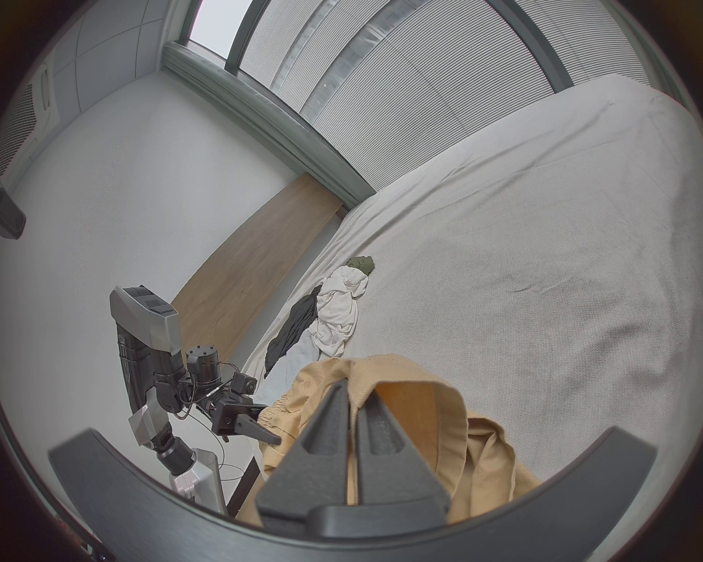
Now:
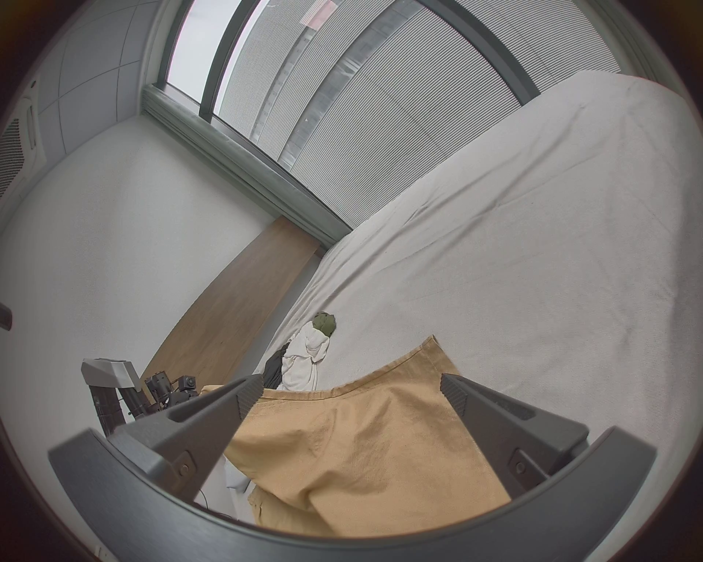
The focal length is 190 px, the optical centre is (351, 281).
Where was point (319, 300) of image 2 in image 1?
[349, 249]
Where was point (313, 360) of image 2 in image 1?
[353, 295]
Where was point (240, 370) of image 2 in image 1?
[260, 319]
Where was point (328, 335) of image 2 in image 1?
[367, 273]
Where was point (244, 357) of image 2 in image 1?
[264, 307]
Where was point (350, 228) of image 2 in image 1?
[375, 191]
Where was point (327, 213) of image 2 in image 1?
[353, 173]
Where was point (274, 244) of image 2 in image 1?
[297, 200]
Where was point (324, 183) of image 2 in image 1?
[353, 143]
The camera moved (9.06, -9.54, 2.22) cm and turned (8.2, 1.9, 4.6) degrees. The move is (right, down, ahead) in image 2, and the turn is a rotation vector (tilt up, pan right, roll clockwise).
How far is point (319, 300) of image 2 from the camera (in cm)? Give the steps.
In image 1: (349, 249)
Lens distortion: small
Corrected for the turn = (349, 249) rotated by (-8.2, -1.9, -4.6) degrees = (341, 277)
Parallax in y = 277 - 300 = -23 px
Pixels from centre = 277 - 281 = -4 px
Depth = (focal length × move down - pixels from centre × move ahead) / parallax = (190 × (-9.54) - (-4) × 2.22) / (-23) = (-1812.6 - (-8.88)) / (-23) = -1803.72 / (-23) = 78.4 cm
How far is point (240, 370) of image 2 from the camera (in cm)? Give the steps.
In image 1: (260, 319)
Lens distortion: too large to triangulate
Depth ≈ 87.1 cm
